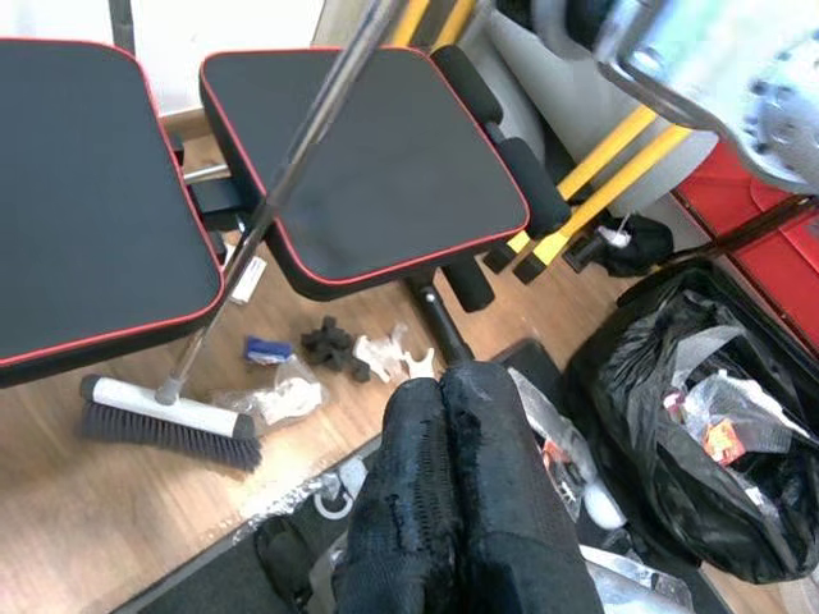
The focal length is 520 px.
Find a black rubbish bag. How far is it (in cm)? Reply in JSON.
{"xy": [686, 504], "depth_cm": 90.1}
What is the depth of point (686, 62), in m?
0.205
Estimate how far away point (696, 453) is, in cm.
87.7
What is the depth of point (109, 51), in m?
0.462
